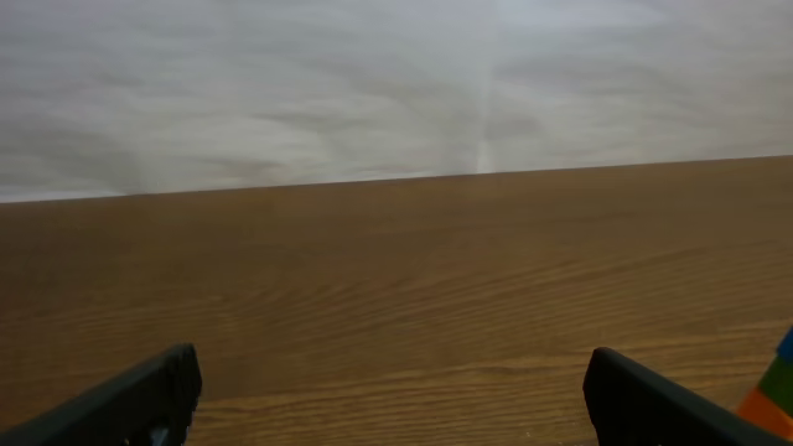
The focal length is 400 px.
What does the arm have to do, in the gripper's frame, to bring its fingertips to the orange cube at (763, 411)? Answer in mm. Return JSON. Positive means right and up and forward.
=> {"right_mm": 203, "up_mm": -118, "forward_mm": 94}
